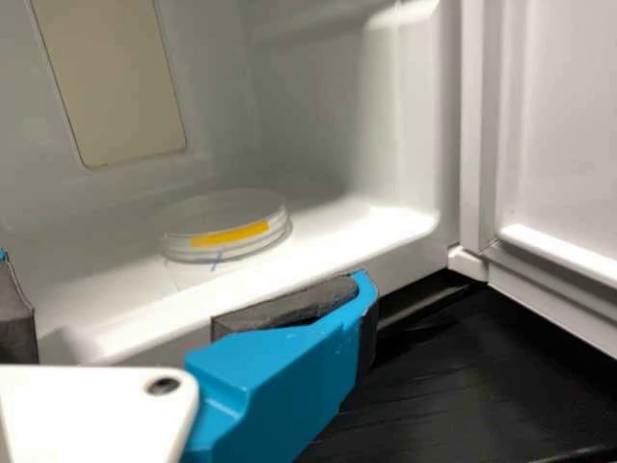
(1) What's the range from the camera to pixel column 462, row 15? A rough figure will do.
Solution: About 23 cm.
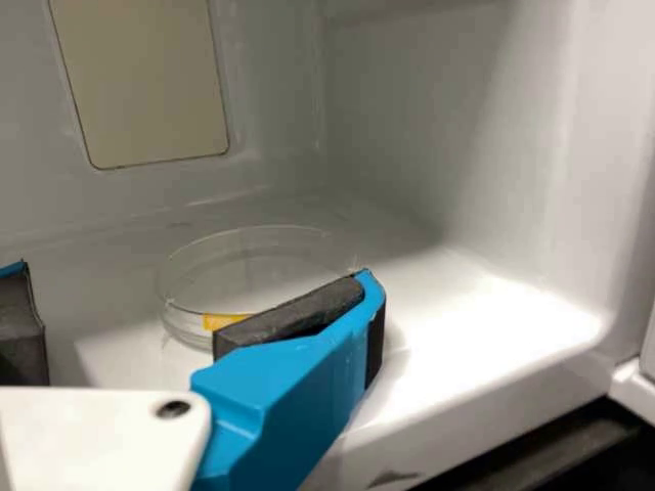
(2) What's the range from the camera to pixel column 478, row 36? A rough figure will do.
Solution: About 21 cm.
